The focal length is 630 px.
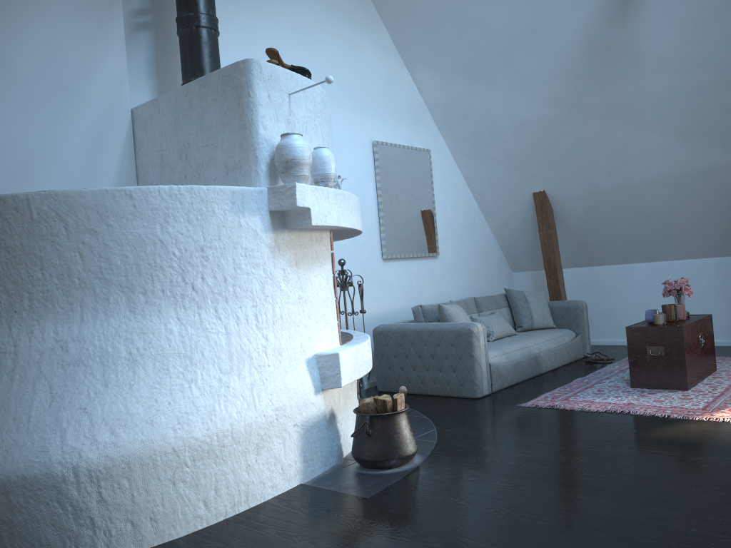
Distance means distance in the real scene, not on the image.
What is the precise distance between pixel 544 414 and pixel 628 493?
1.57 m

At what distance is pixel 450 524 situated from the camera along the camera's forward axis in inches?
105

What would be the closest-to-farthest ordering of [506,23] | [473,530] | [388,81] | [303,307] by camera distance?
[473,530], [303,307], [506,23], [388,81]

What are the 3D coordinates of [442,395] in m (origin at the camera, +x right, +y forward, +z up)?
(0.65, 5.32, -1.02)

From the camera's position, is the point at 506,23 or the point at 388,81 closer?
the point at 506,23

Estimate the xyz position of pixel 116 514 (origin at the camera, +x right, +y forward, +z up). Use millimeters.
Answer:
(-1030, 2613, -994)

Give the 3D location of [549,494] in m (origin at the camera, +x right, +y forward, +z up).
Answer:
(0.84, 2.91, -1.01)

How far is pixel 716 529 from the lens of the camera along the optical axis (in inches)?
94.7

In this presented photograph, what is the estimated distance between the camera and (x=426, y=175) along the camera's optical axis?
6.96 meters

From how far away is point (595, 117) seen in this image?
20.6 feet

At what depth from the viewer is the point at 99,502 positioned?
2583 mm

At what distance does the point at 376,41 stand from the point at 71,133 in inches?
142

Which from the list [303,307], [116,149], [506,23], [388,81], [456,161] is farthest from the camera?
[456,161]

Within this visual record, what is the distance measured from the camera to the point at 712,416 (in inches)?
156

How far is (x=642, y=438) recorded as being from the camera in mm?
3655

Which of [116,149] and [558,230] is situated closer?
[116,149]

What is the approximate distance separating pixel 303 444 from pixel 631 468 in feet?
5.53

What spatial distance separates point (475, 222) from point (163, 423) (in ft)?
18.3

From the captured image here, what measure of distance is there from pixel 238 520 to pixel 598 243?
575 cm

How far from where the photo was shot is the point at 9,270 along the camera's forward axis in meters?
2.94

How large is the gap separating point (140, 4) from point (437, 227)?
3814mm

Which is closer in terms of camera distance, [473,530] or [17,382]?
[473,530]

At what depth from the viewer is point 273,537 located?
2.68 meters
